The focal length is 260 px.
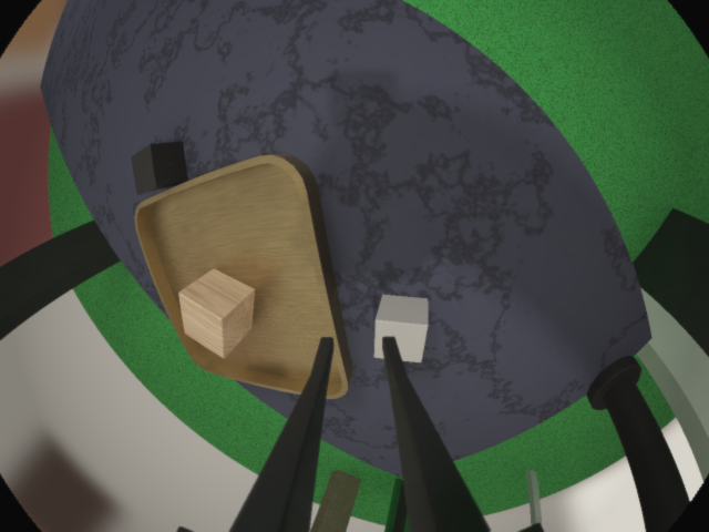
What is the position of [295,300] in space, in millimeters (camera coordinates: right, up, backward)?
(-59, -35, -248)

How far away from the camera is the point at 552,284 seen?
0.590 ft

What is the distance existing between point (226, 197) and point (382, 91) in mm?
169

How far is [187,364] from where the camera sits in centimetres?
186.5

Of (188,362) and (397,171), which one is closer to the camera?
(397,171)

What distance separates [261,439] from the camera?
214.4 centimetres

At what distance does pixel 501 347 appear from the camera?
21.7 cm

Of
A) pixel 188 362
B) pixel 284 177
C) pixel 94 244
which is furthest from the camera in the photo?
pixel 188 362

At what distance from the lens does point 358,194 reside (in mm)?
194

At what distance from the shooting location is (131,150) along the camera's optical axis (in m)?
0.230

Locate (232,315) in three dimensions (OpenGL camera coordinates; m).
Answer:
(-0.116, -0.047, -0.221)

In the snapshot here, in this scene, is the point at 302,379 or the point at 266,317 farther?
the point at 302,379

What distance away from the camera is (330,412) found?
324mm

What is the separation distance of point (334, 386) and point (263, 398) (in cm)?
15.9

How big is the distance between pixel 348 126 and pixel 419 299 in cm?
15.2

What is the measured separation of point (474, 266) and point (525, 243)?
0.158 feet

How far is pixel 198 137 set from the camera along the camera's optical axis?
0.666ft
